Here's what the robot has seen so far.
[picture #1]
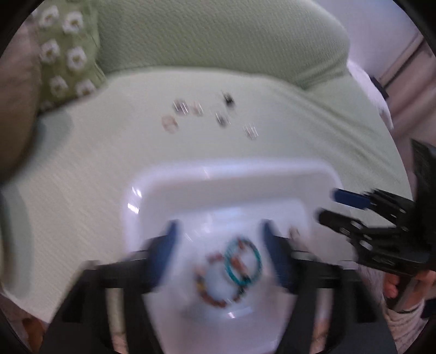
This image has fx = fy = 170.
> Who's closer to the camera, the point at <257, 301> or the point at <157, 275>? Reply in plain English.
In the depth comparison of the point at <257, 301> and the point at <157, 275>, the closer one is the point at <157, 275>.
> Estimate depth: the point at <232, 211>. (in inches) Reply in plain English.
The camera is separated from the point at <232, 211> by 8.9 inches.
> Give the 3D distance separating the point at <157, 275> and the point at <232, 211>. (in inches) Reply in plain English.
The point at <157, 275> and the point at <232, 211> sit about 6.2 inches from each other.
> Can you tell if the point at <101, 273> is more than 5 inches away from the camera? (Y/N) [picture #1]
N
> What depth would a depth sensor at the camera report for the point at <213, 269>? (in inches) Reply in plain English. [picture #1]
The point at <213, 269> is at a depth of 7.4 inches.
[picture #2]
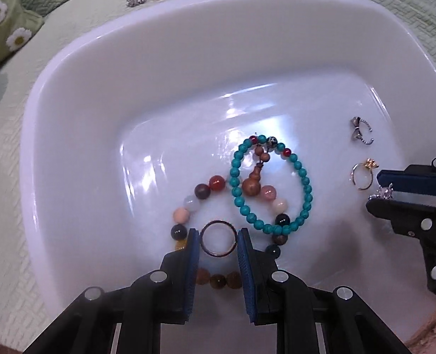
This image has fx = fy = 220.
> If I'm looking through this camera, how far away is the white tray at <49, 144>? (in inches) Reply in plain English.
The z-distance from the camera to the white tray at <49, 144> is 3.2 inches.
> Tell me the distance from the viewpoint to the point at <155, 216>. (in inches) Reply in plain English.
From the viewpoint of this photo, the point at <155, 216> is 5.3 inches away.
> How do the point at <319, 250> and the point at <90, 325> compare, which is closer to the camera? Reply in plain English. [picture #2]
Between the point at <319, 250> and the point at <90, 325>, the lens is nearest to the point at <90, 325>.
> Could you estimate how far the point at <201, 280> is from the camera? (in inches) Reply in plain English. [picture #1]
The point at <201, 280> is at a depth of 7.1 inches.
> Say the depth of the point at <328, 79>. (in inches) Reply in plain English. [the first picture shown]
Seen from the camera, the point at <328, 79> lies at a depth of 16.4 inches.
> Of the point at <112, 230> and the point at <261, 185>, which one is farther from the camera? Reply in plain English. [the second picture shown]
Of the point at <261, 185> and the point at <112, 230>, the one farther from the camera is the point at <261, 185>.
